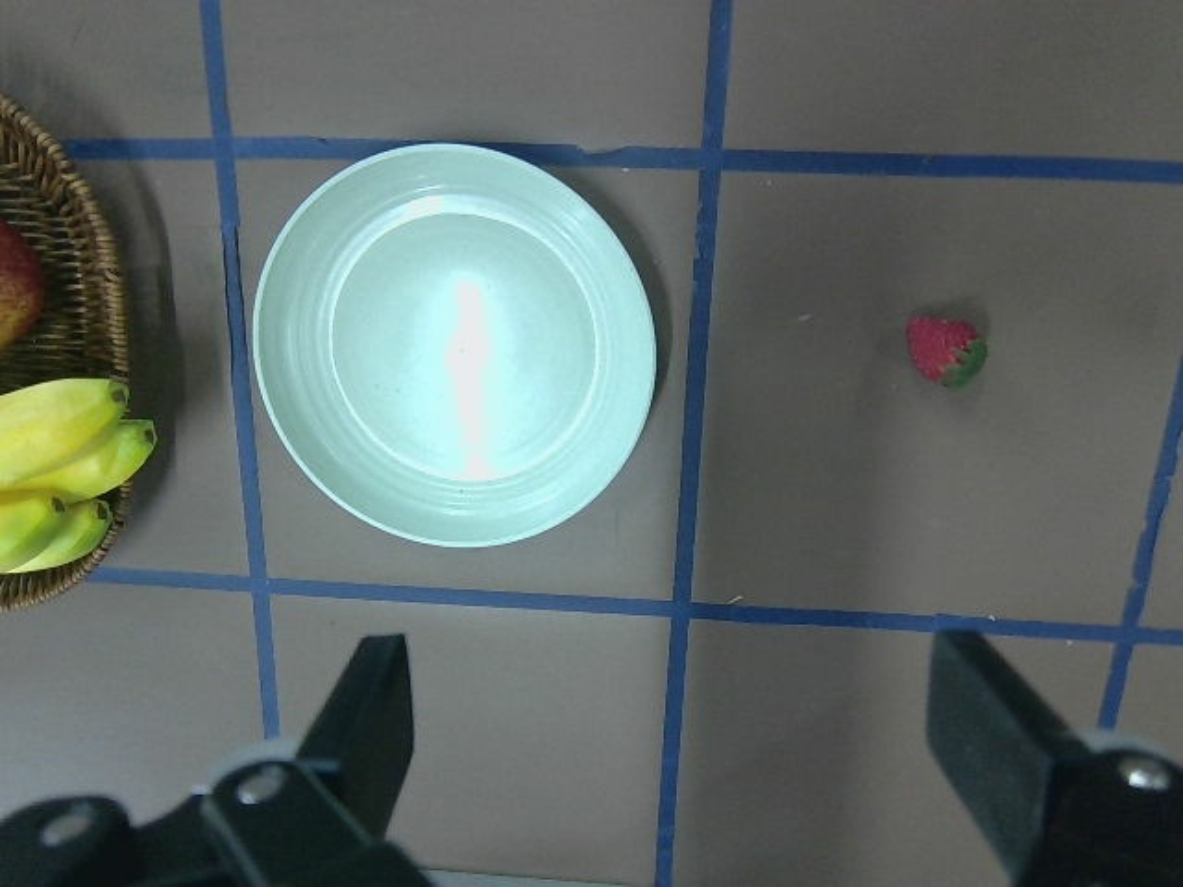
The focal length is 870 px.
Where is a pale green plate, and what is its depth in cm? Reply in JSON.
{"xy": [457, 355], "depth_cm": 43.7}
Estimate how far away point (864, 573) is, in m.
0.462
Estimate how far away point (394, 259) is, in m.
0.424
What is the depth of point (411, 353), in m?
0.438
